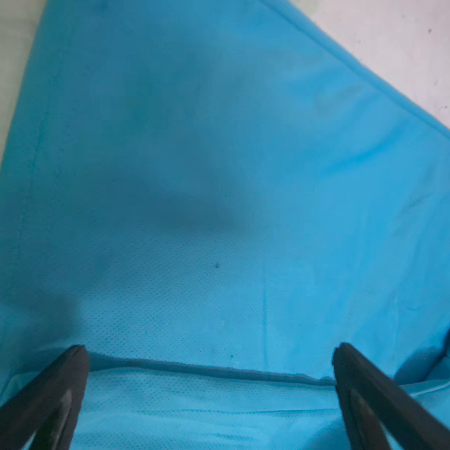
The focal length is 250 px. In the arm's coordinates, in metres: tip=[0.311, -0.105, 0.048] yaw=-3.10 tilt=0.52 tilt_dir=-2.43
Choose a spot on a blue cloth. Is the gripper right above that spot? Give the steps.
Blue cloth: at (242, 213)
Spot straight below the gripper: (181, 317)
Offset right in the picture ≈ 0.032 m
Offset up in the picture ≈ 0.048 m
Picture right, in the arm's axes = (cos(yaw), sin(yaw)) = (cos(-3.10), sin(-3.10)) = (-0.999, -0.042)
Picture up, in the arm's axes = (-sin(yaw), cos(yaw)) = (0.042, -0.999)
Move = offset right * picture right + offset up * picture up = 0.032 * (-0.999, -0.042) + 0.048 * (0.042, -0.999) = (-0.030, -0.049) m
Goal = tip + move = (0.311, -0.105) + (-0.030, -0.049) = (0.281, -0.154) m
Length of the move = sqrt((-0.030)^2 + (-0.049)^2) = 0.057 m
Lined up (within 0.02 m)? 0.057 >= 0.02, so no
